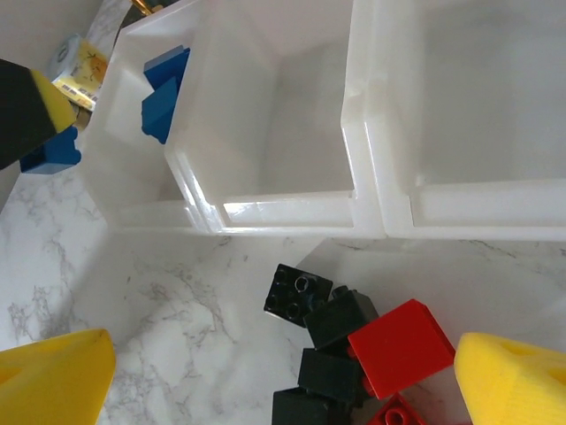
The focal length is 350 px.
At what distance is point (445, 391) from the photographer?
6.76 inches

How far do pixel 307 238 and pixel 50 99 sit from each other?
17.4 centimetres

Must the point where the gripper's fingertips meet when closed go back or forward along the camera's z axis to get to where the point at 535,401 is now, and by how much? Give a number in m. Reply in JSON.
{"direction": "back", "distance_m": 0.028}

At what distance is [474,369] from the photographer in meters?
0.085

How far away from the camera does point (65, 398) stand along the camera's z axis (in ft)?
0.247

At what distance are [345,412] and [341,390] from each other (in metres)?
0.015

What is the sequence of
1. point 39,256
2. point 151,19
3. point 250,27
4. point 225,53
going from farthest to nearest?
point 39,256 → point 151,19 → point 250,27 → point 225,53

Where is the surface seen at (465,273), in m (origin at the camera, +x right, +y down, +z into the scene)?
(0.097, 0.031, 0.183)

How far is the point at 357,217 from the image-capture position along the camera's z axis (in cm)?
18.2

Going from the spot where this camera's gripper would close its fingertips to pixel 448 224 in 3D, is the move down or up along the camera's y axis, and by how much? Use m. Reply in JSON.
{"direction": "up", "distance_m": 0.032}

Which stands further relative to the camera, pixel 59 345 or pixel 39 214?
pixel 39 214

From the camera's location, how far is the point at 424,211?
6.45 inches

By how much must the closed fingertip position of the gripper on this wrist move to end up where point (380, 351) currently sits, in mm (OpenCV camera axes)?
(46, 28, 71)

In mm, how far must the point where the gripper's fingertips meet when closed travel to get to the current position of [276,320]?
144

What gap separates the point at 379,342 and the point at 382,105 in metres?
0.108

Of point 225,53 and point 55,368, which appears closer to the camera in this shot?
point 55,368

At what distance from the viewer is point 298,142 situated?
266 mm

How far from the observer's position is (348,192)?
0.602 ft

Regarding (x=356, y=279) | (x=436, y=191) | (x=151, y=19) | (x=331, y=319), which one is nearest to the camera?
(x=436, y=191)

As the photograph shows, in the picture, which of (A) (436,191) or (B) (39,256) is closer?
(A) (436,191)

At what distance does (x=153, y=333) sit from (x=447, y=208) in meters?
0.245

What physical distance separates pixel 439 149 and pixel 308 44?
0.480 feet

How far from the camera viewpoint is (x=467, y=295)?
0.590ft

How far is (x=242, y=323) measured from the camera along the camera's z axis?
24.5 cm

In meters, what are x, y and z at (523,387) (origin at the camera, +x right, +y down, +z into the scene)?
(0.048, 0.034, 0.068)

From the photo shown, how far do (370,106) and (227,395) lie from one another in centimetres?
20.3

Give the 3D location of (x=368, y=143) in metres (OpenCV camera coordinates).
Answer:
(0.038, -0.032, 0.156)
